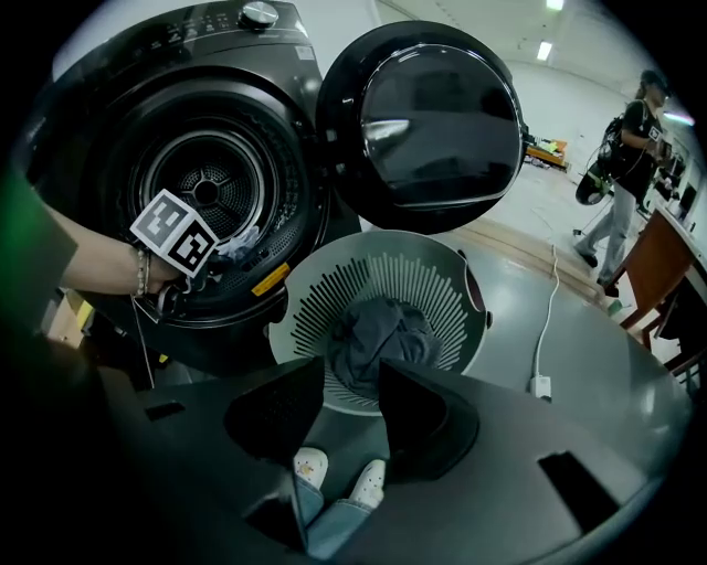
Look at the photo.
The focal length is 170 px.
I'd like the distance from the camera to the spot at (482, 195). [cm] Maybe 28.3 centimeters.
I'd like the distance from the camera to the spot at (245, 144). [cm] Maybe 46.9 centimeters.
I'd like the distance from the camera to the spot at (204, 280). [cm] Maybe 20.1 centimeters.
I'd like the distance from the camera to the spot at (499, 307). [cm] Maybe 44.9 centimeters.
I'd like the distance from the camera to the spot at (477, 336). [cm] Maybe 18.5 centimeters.
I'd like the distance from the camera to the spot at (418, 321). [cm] Maybe 42.1 centimeters.
